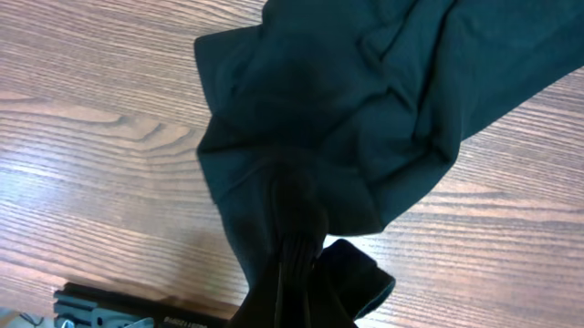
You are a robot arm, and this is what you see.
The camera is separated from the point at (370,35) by 23.6 centimetres.
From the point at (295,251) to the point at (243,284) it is 25.5 centimetres.
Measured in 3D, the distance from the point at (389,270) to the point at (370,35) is 22.1 centimetres.
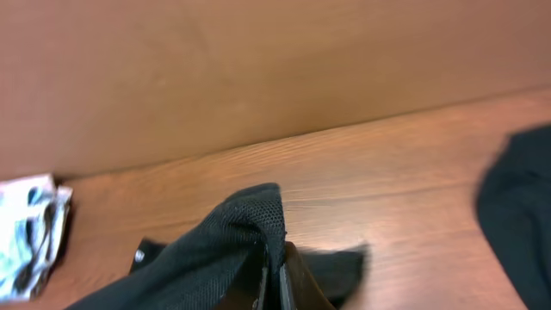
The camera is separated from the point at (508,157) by 49.4 centimetres.
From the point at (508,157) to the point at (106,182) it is 89.0 centimetres.
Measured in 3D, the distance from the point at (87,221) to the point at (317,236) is 56.0 centimetres.
